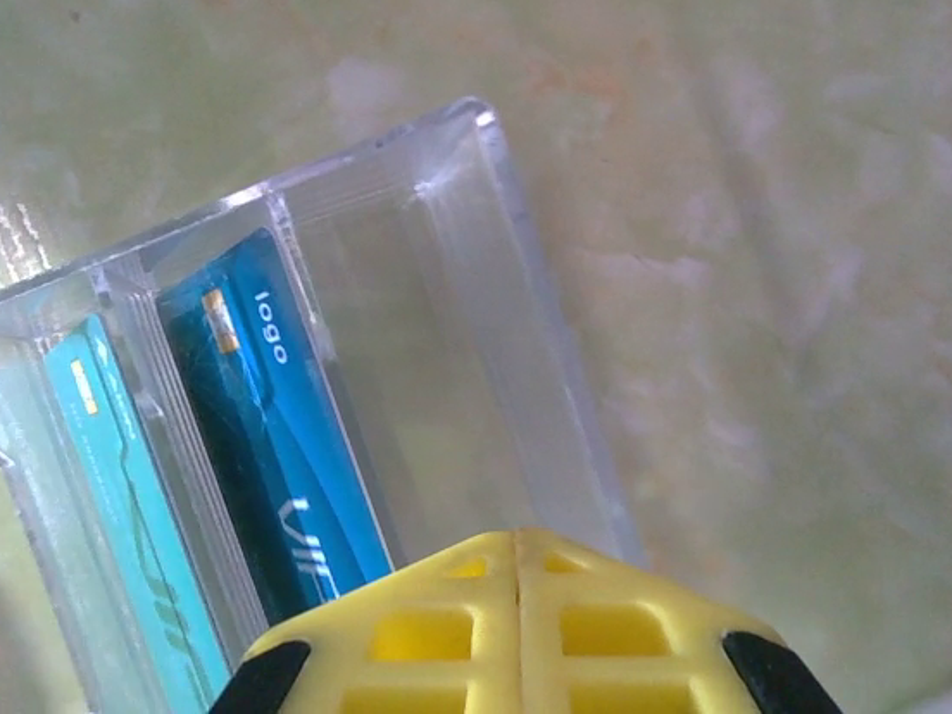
Aim at the blue credit card at (254, 382) image vertical direction: up
the blue credit card at (254, 382) horizontal side vs hand: left
forward distance from fingertips along the approach axis to the blue credit card at (254, 382): 3 centimeters
